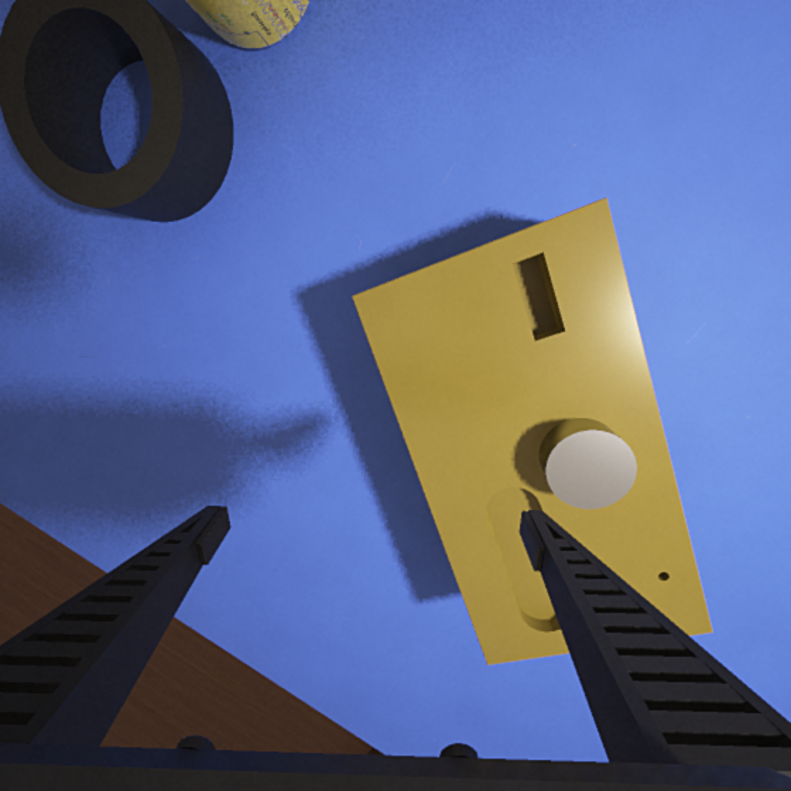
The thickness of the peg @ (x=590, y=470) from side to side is 3.7 cm.
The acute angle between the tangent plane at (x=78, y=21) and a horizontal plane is 90 deg.
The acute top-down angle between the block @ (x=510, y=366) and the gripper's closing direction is 70 deg.
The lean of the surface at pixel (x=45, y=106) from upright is 0 deg.
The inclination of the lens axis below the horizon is 73 deg.
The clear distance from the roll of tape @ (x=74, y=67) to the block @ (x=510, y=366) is 12.5 cm.
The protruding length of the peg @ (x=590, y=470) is 1.8 cm.
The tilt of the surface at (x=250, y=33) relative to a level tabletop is 90 deg.
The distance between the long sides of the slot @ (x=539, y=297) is 1.3 cm.
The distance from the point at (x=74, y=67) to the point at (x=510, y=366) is 30.1 cm.
